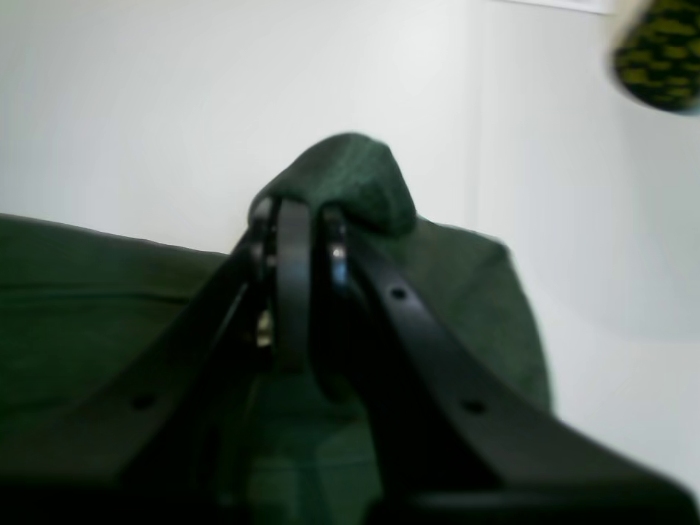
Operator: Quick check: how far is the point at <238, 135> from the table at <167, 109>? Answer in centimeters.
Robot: Around 6.7 centimeters
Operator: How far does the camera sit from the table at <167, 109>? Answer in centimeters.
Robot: Around 32.3 centimeters
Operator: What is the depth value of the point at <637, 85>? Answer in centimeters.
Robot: Around 35.9 centimeters
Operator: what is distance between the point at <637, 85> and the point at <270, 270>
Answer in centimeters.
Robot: Around 40.0 centimeters
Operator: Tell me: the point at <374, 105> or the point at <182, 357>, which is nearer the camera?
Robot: The point at <182, 357>
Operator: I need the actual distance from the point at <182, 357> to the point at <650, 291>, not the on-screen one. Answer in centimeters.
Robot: Around 33.3 centimeters
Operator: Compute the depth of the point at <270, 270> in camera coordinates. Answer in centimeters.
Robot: Around 9.4 centimeters
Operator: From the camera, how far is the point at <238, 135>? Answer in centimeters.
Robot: Around 31.9 centimeters
